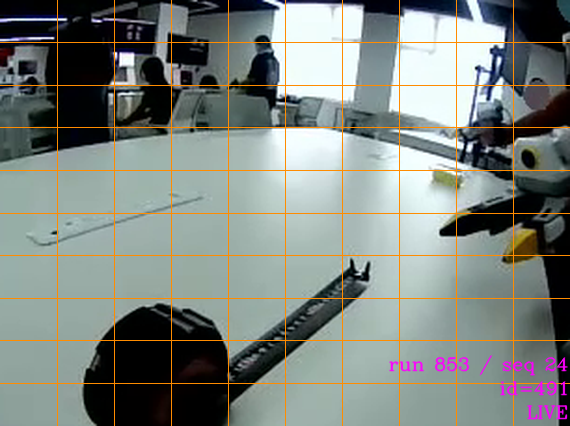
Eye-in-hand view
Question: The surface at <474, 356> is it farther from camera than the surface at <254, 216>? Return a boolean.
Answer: False

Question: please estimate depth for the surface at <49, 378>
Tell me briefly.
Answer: About 22.5 centimeters.

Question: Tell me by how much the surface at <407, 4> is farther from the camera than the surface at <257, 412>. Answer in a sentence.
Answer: It's 510.7 centimeters farther away.

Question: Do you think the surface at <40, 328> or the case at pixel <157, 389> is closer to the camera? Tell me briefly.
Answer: Should be the case at pixel <157, 389>.

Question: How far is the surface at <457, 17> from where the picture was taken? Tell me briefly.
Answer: Maybe 500.6 centimeters.

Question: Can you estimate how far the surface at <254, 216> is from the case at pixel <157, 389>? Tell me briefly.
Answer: Best guess: 44.5 centimeters.

